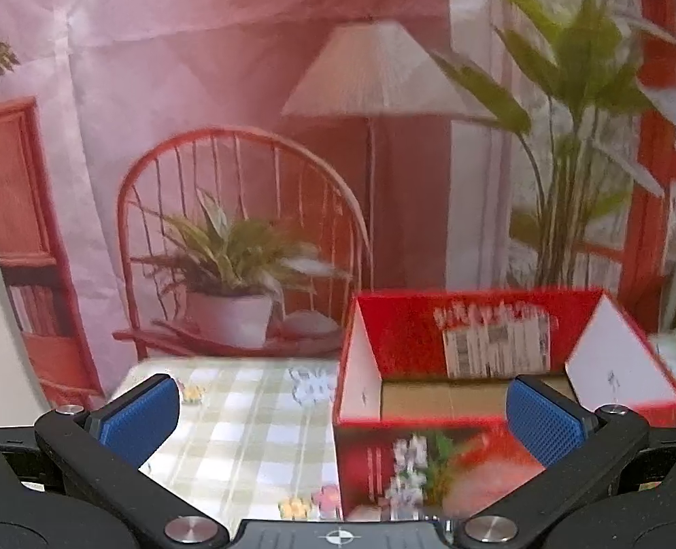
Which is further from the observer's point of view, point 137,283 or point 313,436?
point 137,283

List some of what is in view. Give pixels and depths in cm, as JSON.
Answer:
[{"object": "red open cardboard box", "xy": [494, 337], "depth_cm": 58.7}, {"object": "green checked tablecloth", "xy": [242, 433], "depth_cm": 57.1}]

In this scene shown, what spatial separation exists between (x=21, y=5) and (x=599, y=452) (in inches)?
36.17

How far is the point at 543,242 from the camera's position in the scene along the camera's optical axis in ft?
2.307

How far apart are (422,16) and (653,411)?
501 mm

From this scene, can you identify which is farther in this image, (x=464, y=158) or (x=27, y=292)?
(x=27, y=292)

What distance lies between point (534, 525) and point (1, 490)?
79 mm

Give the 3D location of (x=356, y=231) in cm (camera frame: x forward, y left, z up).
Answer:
(69.4, -2.4, 5.8)

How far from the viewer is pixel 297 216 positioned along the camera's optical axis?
691mm

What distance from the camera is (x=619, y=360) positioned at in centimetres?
48.6

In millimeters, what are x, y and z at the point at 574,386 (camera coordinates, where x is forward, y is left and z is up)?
(564, -287, -137)

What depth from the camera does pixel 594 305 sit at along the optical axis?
0.560 m

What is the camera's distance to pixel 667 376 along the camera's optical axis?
0.399 meters

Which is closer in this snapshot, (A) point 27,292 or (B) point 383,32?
(B) point 383,32

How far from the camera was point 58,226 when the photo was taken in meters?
0.753

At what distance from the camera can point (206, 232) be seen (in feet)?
2.349

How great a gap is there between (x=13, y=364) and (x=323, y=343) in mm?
895

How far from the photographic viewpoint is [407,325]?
1.936ft
